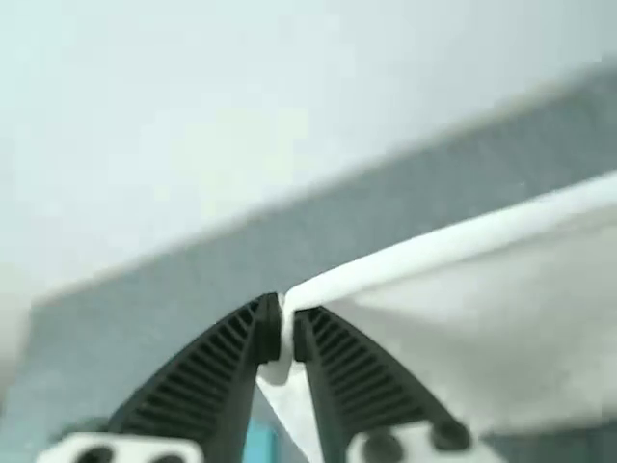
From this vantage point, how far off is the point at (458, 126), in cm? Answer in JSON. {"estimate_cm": 53.1}
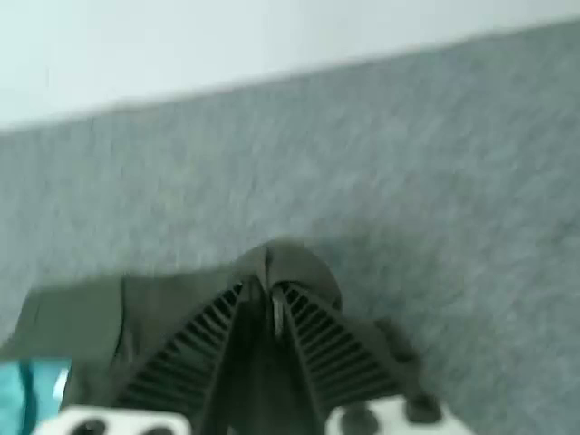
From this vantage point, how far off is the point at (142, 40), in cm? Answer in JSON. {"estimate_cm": 40.7}
